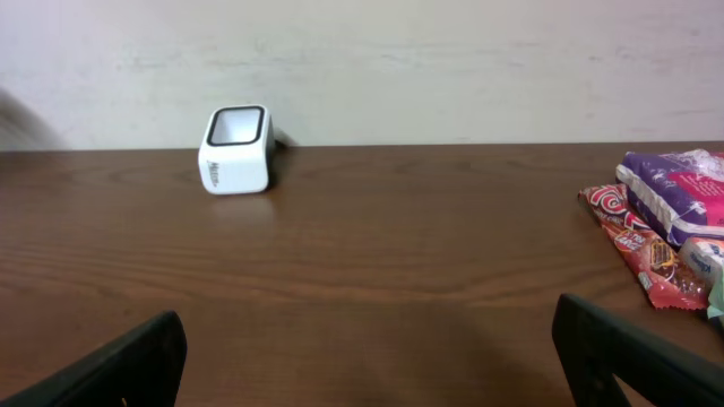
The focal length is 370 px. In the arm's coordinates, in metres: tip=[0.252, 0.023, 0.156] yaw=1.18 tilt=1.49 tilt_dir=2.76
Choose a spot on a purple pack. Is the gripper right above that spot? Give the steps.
Purple pack: pixel (674, 181)
Going straight down, the gripper lands: below the picture
Gap right in the picture: about 0.300 m
Gap up in the picture: about 0.254 m
Picture right, in the arm's axes = (cos(yaw), sin(yaw)) = (cos(1.18), sin(1.18)) = (0.381, 0.925)
Picture up, in the arm's axes = (-sin(yaw), cos(yaw)) = (-0.925, 0.381)
Move = gap right * picture right + gap up * picture up = 0.300 * (0.381, 0.925) + 0.254 * (-0.925, 0.381) = (-0.121, 0.374) m
Target = tip + move = (0.252, 0.023) + (-0.121, 0.374) = (0.131, 0.397) m
Distance to move = sqrt((-0.121)^2 + 0.374^2) = 0.393 m
Lined up (within 0.02 m)? 0.393 >= 0.02, so no
